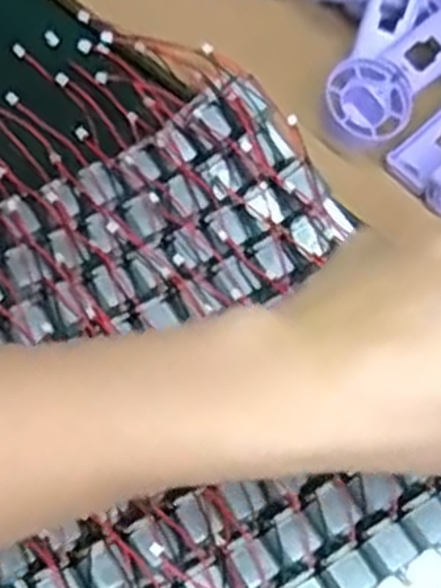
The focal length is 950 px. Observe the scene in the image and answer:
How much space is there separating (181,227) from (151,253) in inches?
0.78

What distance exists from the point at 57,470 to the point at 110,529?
0.333 feet

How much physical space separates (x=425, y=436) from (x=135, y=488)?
87 mm

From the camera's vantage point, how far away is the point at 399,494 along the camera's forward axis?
14.55 inches

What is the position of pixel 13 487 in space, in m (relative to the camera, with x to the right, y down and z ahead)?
(-0.058, 0.054, 0.261)

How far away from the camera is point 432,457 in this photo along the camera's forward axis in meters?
0.283

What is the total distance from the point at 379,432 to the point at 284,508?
106 mm

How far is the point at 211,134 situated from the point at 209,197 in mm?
30

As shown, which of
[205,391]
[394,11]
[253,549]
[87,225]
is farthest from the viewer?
[394,11]

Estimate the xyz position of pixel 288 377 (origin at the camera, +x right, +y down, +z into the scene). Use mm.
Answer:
(19, 24, 271)

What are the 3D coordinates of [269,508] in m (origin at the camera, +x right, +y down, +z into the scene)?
(0.019, 0.084, 0.364)

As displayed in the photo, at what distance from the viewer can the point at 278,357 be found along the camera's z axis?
0.899 feet

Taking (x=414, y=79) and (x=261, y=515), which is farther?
(x=414, y=79)

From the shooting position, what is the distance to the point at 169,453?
10.57 inches

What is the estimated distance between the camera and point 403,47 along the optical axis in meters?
0.454

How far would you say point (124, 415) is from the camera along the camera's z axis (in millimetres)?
265

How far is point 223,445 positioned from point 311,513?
11.0 cm

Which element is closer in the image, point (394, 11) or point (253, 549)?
point (253, 549)

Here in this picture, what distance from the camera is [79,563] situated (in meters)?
0.349

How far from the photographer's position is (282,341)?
27.7cm

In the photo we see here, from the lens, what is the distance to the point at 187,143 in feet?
1.466

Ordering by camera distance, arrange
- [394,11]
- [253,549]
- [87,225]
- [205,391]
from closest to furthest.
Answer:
[205,391], [253,549], [87,225], [394,11]

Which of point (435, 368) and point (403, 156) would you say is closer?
point (435, 368)
